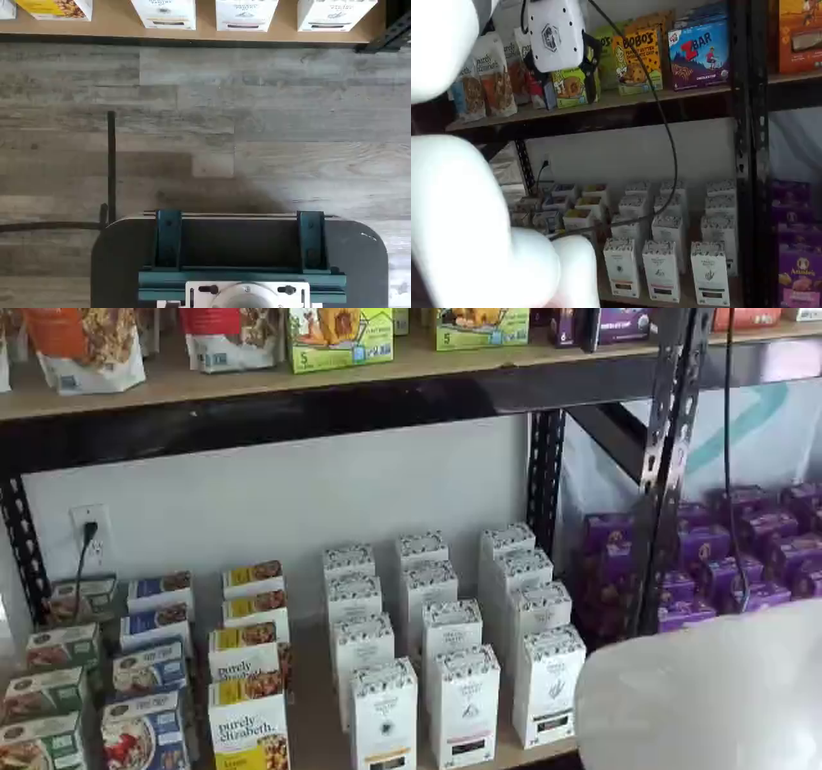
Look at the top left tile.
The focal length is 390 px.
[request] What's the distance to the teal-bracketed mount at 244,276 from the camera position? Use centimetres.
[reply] Somewhere near 56.7 centimetres.
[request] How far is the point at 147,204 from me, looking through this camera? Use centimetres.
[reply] 99.5 centimetres or so.
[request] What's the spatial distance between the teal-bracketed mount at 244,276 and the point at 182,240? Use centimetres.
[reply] It's about 13.5 centimetres.
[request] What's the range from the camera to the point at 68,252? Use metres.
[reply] Maybe 1.005 metres.
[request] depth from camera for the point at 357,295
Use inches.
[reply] The point at 357,295 sits about 25.9 inches away.
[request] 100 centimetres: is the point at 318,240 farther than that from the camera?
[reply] No.
